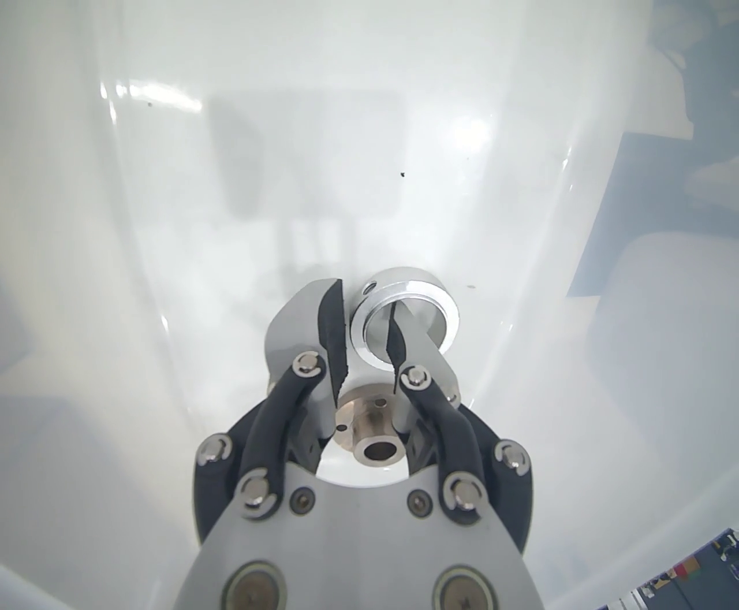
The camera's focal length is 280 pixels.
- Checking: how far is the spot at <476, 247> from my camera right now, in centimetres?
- Roughly 12.1cm.
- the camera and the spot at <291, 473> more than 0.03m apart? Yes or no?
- Yes.
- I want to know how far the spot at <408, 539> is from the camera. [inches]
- Roughly 2.0in.
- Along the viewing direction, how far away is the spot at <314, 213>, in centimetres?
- Roughly 11.0cm.
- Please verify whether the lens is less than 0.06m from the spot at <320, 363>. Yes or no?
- No.
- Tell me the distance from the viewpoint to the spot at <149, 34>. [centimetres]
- Roughly 7.8cm.
